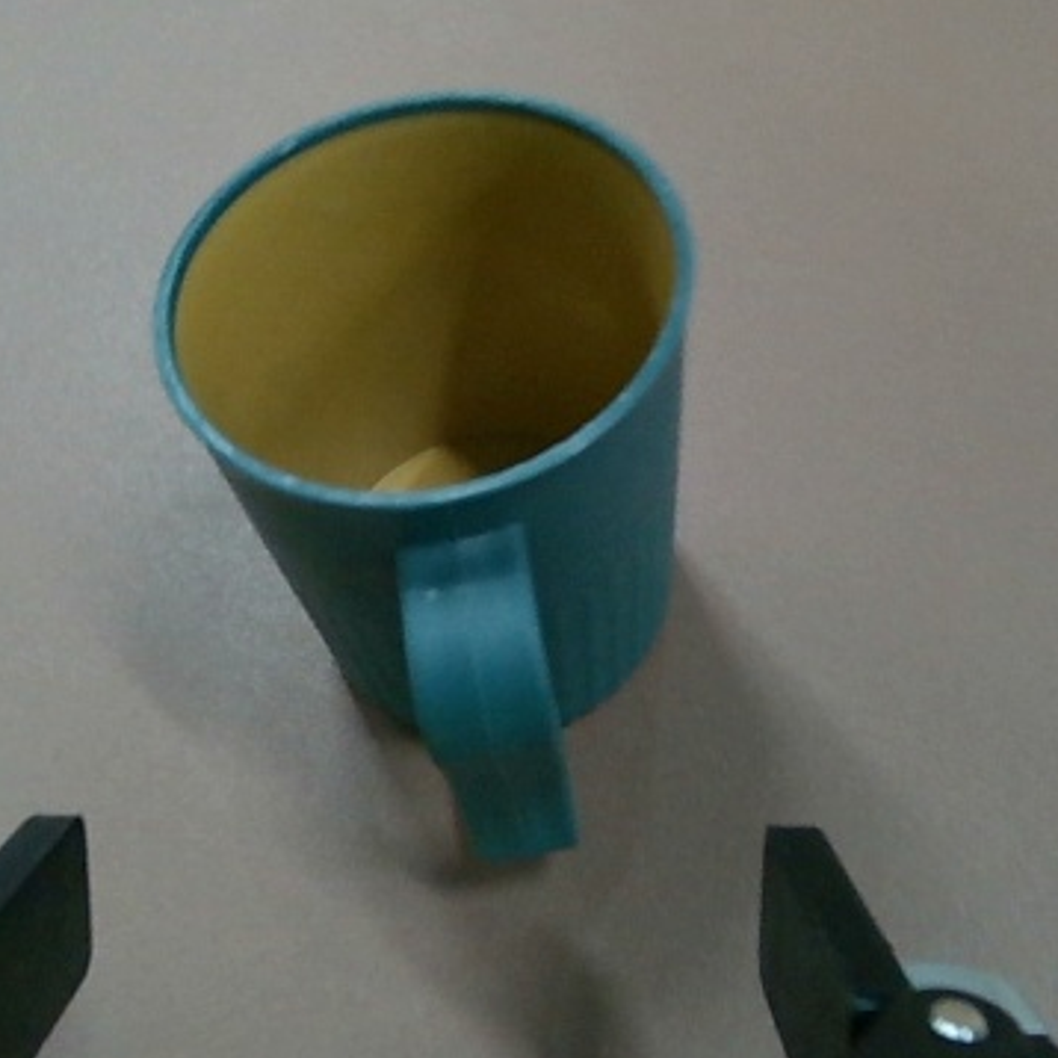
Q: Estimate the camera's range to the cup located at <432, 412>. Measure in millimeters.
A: 256 millimeters from the camera.
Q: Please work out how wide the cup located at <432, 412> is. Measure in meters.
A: Approximately 0.073 meters.
